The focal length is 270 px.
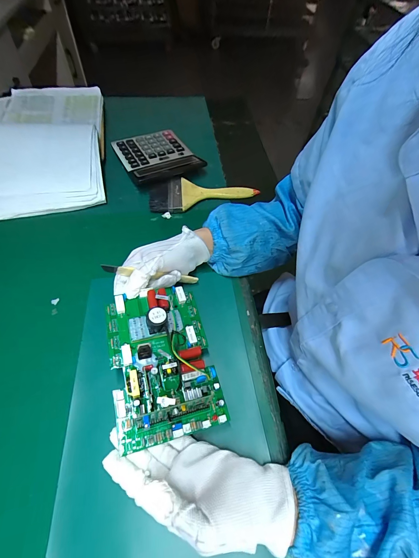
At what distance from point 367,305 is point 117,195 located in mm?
474

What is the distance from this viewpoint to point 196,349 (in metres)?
0.31

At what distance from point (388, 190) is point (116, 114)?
777 mm

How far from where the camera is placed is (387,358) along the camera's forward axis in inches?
8.33

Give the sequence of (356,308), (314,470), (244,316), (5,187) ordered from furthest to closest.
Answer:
(5,187) > (244,316) > (314,470) > (356,308)

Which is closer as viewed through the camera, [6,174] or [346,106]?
[346,106]

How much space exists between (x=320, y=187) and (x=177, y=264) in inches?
7.75

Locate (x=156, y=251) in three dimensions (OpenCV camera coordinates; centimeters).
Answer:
(-6.9, -3.6, 34.8)

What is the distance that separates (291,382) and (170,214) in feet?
1.14

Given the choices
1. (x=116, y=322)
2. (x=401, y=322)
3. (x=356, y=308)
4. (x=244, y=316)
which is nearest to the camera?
(x=401, y=322)

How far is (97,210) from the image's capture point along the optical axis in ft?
1.63

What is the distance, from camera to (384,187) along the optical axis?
216 mm

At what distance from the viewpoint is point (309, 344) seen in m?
0.29

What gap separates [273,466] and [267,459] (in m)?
0.03

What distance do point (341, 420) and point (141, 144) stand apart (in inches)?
24.99

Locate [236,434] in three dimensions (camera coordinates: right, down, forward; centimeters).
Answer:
(3.1, 18.2, 31.1)

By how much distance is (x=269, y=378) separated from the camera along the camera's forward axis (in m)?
0.34

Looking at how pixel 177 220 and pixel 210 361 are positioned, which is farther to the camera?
pixel 177 220

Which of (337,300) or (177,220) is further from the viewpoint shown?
(177,220)

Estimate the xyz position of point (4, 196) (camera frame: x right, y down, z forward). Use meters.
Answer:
(-0.361, -0.145, 0.469)

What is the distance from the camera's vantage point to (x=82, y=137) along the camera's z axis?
51.2 centimetres

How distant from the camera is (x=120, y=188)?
0.54 meters

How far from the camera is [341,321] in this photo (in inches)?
9.59
